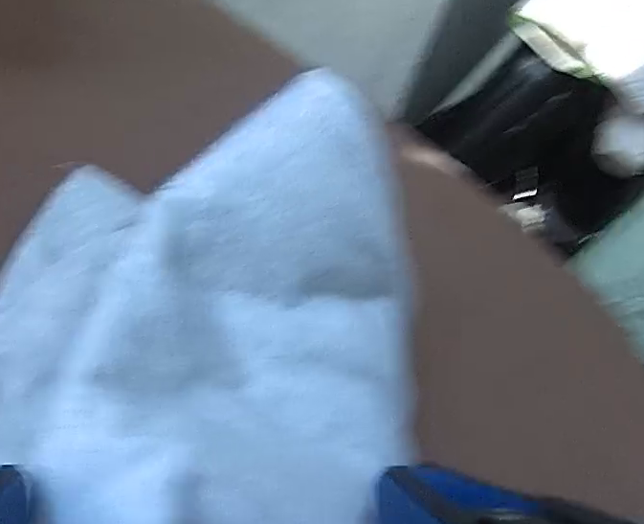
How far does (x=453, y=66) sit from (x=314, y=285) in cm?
106.9

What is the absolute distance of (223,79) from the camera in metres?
0.586

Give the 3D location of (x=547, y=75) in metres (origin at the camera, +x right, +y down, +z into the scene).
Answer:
(0.359, -0.291, 1.051)

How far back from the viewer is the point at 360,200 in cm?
22.4

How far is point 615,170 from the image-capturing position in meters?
1.086

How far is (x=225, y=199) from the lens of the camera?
20.7 centimetres

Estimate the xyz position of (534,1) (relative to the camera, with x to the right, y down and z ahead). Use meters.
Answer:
(0.332, -0.393, 1.001)

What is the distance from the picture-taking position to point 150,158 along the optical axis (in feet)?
1.342

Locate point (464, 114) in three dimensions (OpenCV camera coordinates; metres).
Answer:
(0.242, -0.245, 1.161)

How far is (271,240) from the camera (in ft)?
0.682

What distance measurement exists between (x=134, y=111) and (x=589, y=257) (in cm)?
103.0

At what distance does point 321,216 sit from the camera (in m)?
0.217

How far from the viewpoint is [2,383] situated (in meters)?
0.185

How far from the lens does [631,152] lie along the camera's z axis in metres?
1.049
